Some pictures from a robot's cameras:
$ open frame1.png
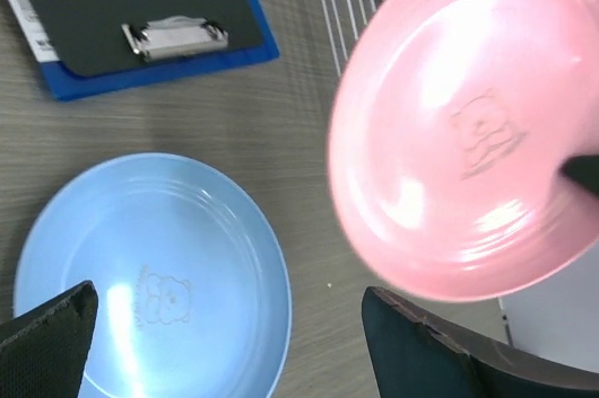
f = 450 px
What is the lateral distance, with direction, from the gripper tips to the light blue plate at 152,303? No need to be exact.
56 millimetres left.
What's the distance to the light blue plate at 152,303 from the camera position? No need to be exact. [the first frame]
291 millimetres.
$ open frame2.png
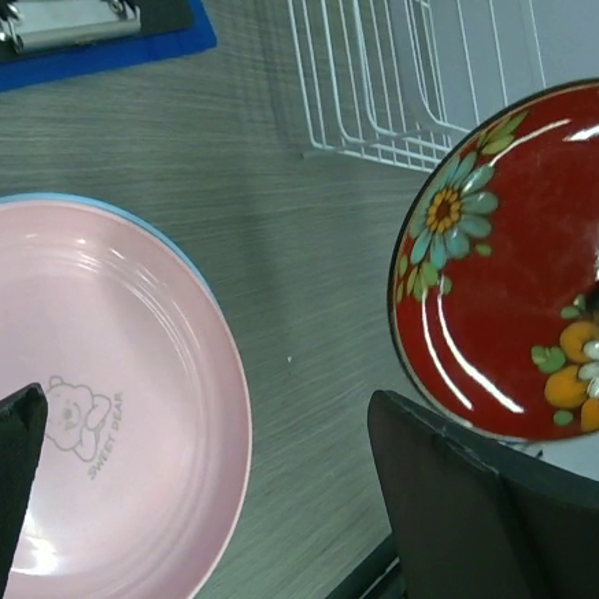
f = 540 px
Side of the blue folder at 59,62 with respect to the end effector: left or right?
Left.
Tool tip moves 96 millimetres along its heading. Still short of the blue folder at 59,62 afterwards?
Yep.
